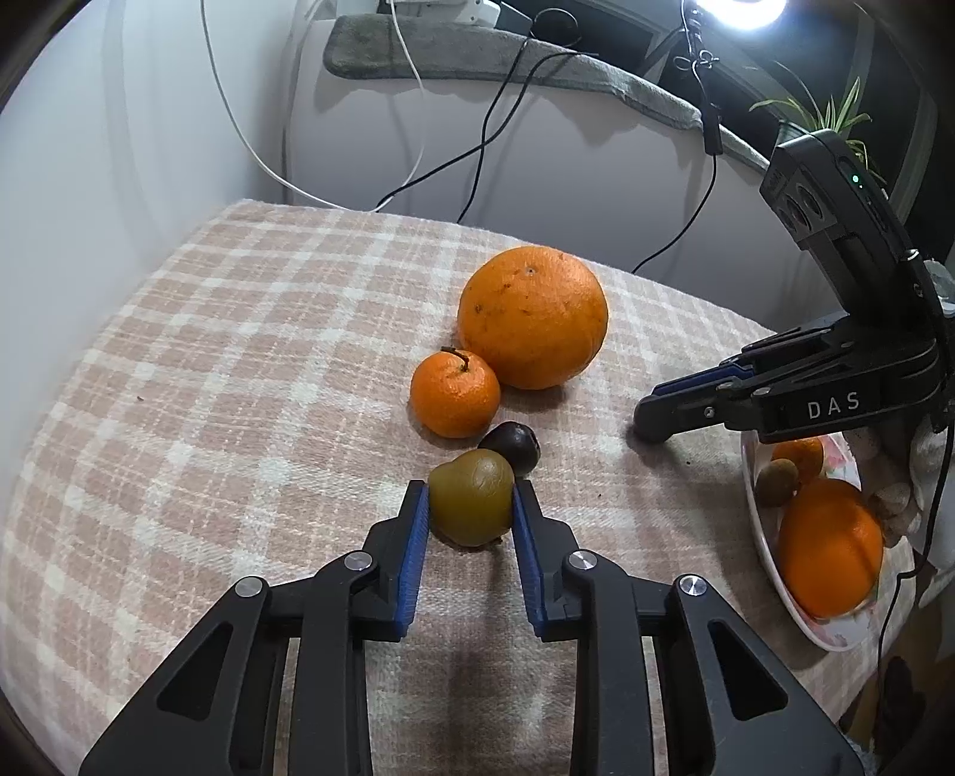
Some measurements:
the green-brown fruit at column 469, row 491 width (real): 27 millimetres
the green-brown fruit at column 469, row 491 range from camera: 111 millimetres
